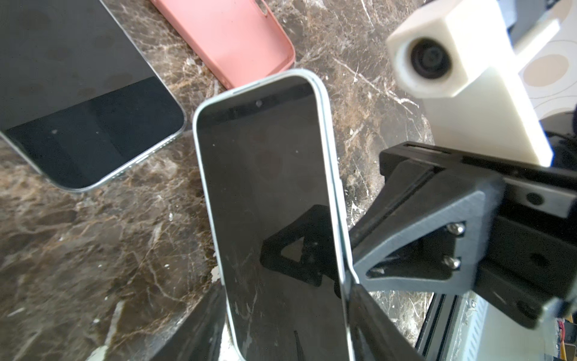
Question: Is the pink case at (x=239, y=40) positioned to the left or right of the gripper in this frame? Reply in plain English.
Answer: The pink case at (x=239, y=40) is positioned to the gripper's left.

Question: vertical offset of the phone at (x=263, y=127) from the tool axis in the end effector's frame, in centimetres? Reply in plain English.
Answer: The TCP, moving up or down in the end effector's frame to center on the phone at (x=263, y=127), needs to go 6.7 cm up.

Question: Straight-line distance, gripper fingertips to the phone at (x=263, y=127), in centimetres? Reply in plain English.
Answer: Straight-line range from the fingertips to the phone at (x=263, y=127): 7.4 cm.

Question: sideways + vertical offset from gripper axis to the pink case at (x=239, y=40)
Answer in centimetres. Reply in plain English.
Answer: To line the gripper up with the pink case at (x=239, y=40) in its own frame, it should move 3.4 cm to the left and 10.8 cm up.

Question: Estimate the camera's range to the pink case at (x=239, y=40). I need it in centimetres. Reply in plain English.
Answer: The camera sees the pink case at (x=239, y=40) at a depth of 15.8 cm.

